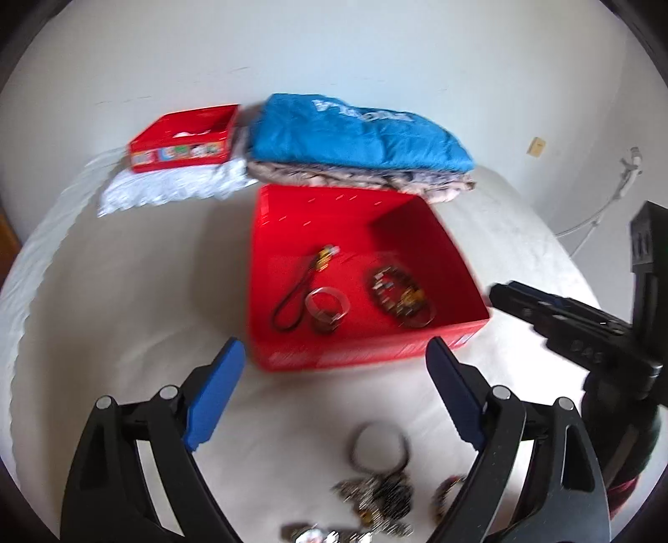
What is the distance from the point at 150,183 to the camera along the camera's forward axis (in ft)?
1.181

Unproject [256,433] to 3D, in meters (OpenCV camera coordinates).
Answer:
(-0.072, 0.144, 0.193)

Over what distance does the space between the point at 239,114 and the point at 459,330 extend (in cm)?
70.8

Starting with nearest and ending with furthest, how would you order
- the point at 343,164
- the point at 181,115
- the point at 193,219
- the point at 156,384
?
the point at 156,384
the point at 193,219
the point at 343,164
the point at 181,115

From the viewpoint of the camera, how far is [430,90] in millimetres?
580

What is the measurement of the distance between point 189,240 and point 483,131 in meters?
0.943

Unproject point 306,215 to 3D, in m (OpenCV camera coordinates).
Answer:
(-0.044, -0.088, 0.376)

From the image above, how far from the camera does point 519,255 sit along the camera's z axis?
0.451 metres

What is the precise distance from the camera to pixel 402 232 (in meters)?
0.408

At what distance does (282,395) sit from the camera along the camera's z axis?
0.728 feet

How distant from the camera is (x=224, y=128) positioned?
570mm

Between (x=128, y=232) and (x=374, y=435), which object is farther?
(x=128, y=232)

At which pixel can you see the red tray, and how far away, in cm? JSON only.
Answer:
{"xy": [355, 356], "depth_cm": 23.1}

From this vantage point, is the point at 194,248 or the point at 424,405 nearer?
the point at 424,405

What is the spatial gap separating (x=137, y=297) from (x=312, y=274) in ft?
0.763

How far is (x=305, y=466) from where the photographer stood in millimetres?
182

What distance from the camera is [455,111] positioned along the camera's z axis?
0.636m

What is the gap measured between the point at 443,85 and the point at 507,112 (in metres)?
0.304
